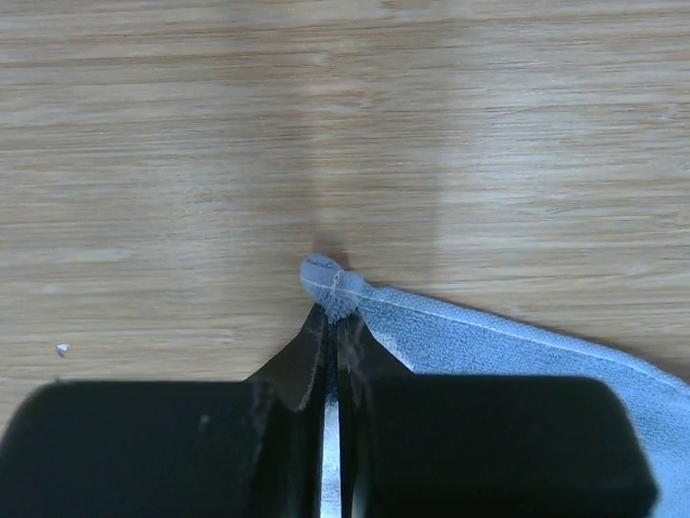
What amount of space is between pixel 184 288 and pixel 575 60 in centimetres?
14.0

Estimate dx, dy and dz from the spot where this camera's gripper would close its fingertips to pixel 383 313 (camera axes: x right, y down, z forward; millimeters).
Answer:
(17, 0, 2)

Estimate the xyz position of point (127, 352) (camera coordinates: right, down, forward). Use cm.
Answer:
(-8.4, 3.5, 16.3)

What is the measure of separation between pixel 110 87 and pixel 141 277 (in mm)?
62

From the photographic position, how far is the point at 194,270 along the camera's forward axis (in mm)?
145

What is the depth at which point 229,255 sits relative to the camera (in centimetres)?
14.2

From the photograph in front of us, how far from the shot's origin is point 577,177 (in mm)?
129

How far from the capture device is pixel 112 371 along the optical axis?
0.167 meters

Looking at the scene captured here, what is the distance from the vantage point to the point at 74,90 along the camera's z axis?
118 millimetres

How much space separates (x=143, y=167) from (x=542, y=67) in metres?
0.119

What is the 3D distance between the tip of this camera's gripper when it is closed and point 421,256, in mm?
35

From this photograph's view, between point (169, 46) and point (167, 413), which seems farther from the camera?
point (169, 46)

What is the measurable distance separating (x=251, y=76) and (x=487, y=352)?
0.124 metres

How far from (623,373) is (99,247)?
0.650ft

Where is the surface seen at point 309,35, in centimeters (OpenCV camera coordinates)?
(-1.0, -6.0, 11.1)

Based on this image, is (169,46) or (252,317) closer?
(169,46)

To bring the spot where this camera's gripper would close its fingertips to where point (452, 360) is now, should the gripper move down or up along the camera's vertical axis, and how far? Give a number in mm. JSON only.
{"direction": "down", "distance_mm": 19}

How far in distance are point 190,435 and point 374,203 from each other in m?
0.109

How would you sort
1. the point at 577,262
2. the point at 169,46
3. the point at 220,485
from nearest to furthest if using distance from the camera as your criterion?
the point at 220,485
the point at 169,46
the point at 577,262

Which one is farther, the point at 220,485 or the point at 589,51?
the point at 589,51

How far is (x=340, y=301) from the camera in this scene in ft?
0.453

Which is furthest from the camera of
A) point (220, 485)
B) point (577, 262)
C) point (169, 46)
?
point (577, 262)

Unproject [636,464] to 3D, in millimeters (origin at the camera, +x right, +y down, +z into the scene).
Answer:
(21, 15, 31)

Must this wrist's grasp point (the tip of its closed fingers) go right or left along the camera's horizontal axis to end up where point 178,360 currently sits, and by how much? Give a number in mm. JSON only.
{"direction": "left", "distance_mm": 62}

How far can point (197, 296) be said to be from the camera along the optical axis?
0.150 m

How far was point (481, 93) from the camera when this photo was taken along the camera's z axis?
11.8cm

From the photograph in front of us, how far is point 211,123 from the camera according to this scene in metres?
0.122
